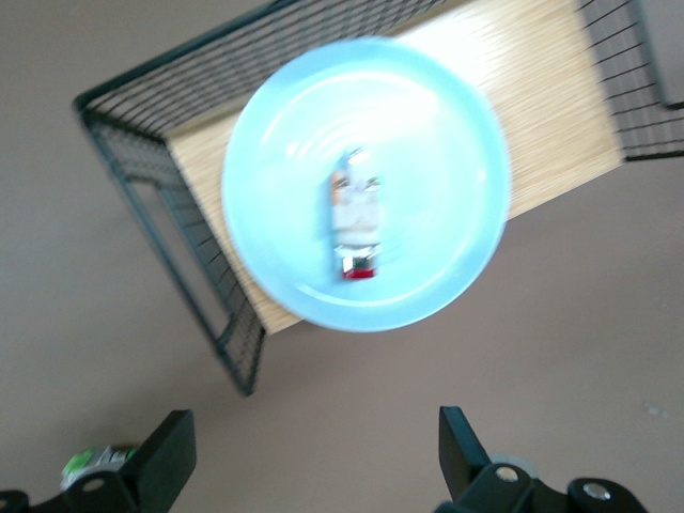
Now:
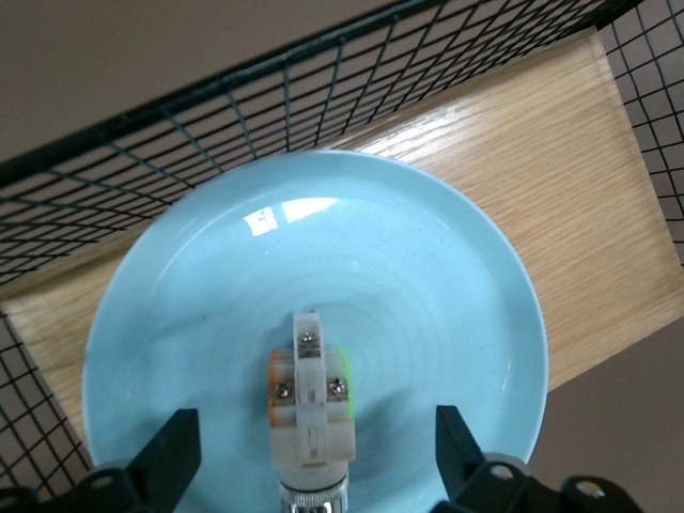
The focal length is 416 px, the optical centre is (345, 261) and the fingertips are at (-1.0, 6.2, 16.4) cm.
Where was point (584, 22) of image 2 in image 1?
out of view
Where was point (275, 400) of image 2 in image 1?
[335, 189]
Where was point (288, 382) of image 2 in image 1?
[342, 180]
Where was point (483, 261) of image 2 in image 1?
[471, 119]
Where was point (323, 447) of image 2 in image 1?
[363, 218]
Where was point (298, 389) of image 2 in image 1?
[349, 181]
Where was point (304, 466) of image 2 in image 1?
[352, 229]
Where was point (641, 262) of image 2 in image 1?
[584, 128]
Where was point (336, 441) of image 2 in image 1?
[370, 216]
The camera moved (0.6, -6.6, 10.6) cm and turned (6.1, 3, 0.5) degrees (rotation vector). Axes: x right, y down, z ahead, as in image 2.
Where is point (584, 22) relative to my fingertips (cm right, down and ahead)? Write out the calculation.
Same point in image 1: out of view, so can't triangulate
Depth by eye ≈ 18.8 cm
Right of the camera = (x - centre x) * depth / focal length = (584 - 345) * 18.8 / 416 = 10.8 cm
Down from the camera = (y - centre y) * depth / focal length = (22 - 261) * 18.8 / 416 = -10.8 cm
Offset = (right, down, depth) - fingertips = (10.8, -10.8, 18.8) - (-1.0, 6.2, 16.4) = (11.8, -17.0, 2.4) cm
Would the fingertips close on that exact spot? no
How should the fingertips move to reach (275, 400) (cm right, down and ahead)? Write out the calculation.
Same point in image 1: (335, 189)
Lens distortion: small
Corrected for the turn = (335, 189) rotated by (-6.1, -3, -0.5) degrees = (313, 234)
Disparity in y = 234 - 400 = -166 px
Pixels from centre = 234 - 261 = -27 px
Depth = (focal length * move down - pixels from centre * move ahead) / disparity = (416 * (-6.6) - (-27) * 10.6) / (-166) = (-2745.6 - (-286.2)) / (-166) = -2459.4 / (-166) = 14.8 cm
Right of the camera = (x - centre x) * depth / focal length = (275 - 345) * 14.8 / 416 = -2.5 cm
Down from the camera = (y - centre y) * depth / focal length = (400 - 261) * 14.8 / 416 = 4.9 cm
Offset = (right, down, depth) - fingertips = (-2.5, 4.9, 14.8) - (-1.0, 6.2, 16.4) = (-1.5, -1.3, -1.6) cm
Would the fingertips close on that exact spot? maybe
